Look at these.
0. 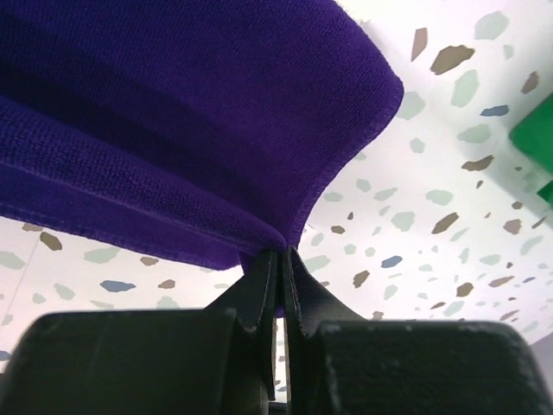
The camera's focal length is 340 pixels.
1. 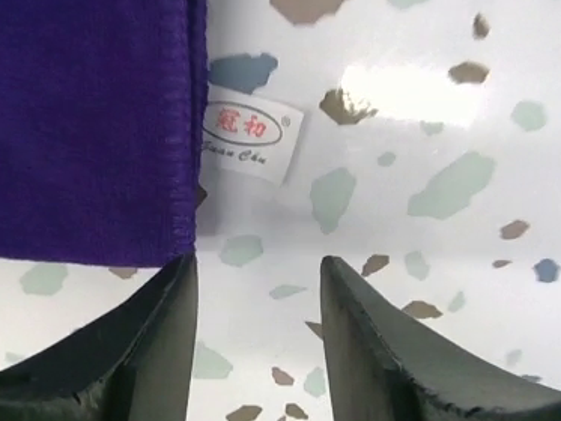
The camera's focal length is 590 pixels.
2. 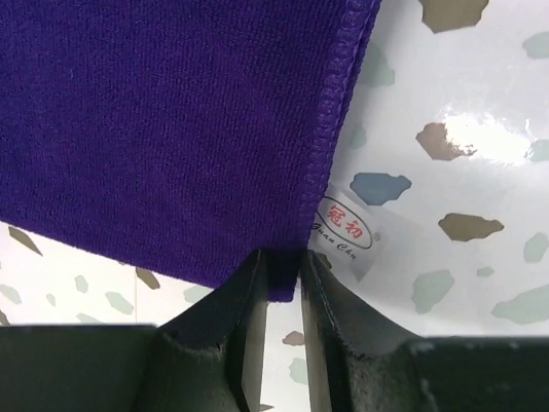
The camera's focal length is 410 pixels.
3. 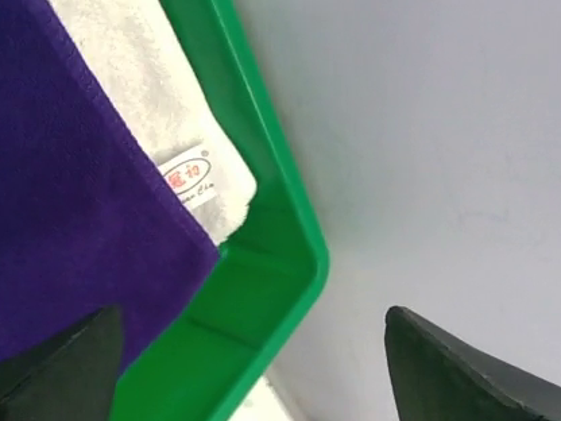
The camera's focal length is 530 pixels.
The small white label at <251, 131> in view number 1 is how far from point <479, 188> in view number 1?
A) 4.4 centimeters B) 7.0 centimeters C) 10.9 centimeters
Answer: B
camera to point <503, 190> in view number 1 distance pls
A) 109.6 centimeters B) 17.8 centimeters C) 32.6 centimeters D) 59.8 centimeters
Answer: B
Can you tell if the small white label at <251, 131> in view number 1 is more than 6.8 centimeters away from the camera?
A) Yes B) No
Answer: A
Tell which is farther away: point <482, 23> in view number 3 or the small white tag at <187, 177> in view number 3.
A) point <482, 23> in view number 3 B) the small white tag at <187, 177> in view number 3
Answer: B
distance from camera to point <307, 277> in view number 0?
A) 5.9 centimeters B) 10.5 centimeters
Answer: B
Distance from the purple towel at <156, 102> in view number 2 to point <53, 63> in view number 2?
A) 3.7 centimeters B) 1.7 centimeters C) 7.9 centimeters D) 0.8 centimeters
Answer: A
